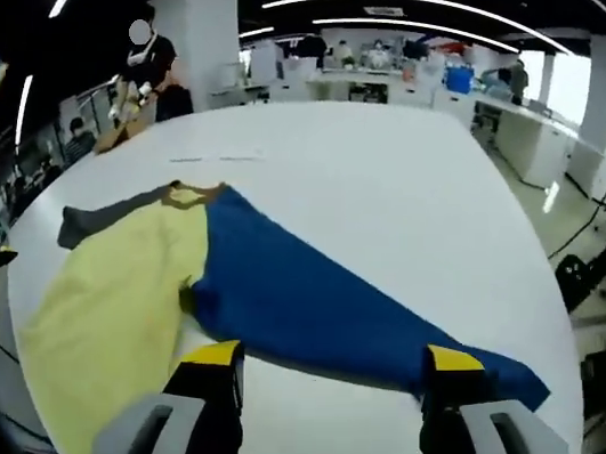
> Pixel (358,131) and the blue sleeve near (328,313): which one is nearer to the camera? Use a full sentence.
Between pixel (358,131) and the blue sleeve near (328,313), the lens is nearest to the blue sleeve near (328,313).
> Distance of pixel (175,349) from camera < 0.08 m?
no
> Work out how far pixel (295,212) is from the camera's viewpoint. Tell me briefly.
The camera sees pixel (295,212) at a depth of 29.9 cm.
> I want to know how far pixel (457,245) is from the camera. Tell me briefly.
Pixel (457,245) sits 22.4 cm from the camera.
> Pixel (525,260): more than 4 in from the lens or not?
yes
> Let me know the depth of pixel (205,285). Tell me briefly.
Measured from the camera, pixel (205,285) is 18.5 cm away.
